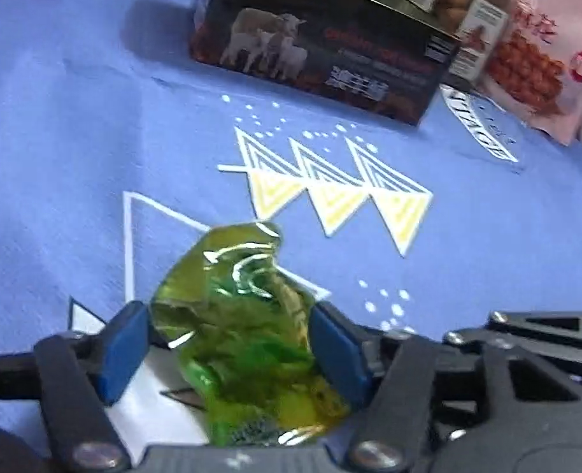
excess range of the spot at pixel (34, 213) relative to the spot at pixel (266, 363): 24mm
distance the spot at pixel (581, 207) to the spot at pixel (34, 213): 503mm
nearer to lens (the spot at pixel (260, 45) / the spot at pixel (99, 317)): The spot at pixel (99, 317)
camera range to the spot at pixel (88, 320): 150mm
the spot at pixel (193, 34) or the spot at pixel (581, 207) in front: The spot at pixel (193, 34)
